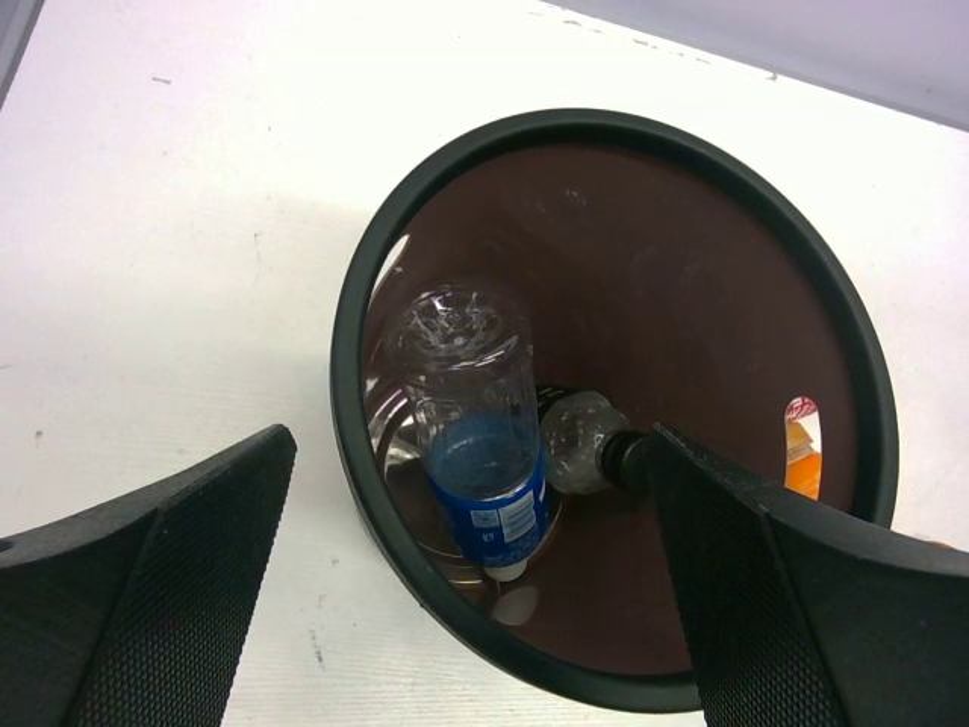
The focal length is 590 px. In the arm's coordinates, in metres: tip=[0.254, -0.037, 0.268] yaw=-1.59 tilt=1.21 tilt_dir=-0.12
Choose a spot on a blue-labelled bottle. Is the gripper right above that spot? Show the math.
Blue-labelled bottle: at (462, 352)
Going straight down, the gripper lands at: (373, 542)
Error right in the image ≈ 0.018 m
Error up in the image ≈ 0.066 m
Image right, in the arm's axes = (cos(yaw), sin(yaw)) = (cos(-1.59), sin(-1.59)) = (-0.019, -1.000)
Image up, in the arm's axes = (-sin(yaw), cos(yaw)) = (1.000, -0.019)
Move = error right × image right + error up × image up = 0.018 × (-0.019, -1.000) + 0.066 × (1.000, -0.019) = (0.066, -0.019) m
New position = tip + move = (0.254, -0.037) + (0.066, -0.019) = (0.320, -0.056) m
Length of the move = √(0.066² + (-0.019)²) = 0.069 m
Lined up (within 0.02 m)? 0.069 ≥ 0.02, so no
